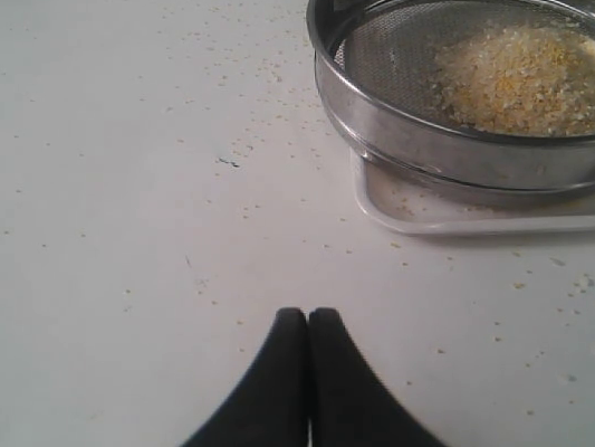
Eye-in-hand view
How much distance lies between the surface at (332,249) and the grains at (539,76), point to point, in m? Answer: The distance is about 0.144 m.
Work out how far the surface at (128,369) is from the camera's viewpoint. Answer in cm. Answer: I'd estimate 24.0 cm.
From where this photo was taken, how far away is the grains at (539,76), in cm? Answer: 28.9 cm from the camera.
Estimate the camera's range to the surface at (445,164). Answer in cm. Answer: Close to 25.5 cm.
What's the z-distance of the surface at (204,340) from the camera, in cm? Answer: 24.6 cm.
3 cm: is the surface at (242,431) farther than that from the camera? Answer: yep
